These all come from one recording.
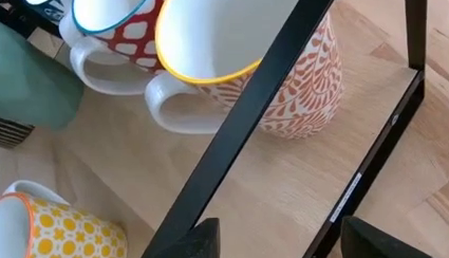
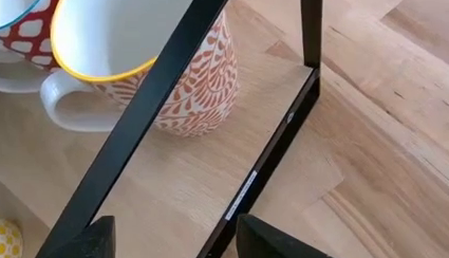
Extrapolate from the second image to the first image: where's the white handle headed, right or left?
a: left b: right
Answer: b
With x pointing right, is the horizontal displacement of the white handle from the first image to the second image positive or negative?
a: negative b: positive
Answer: a
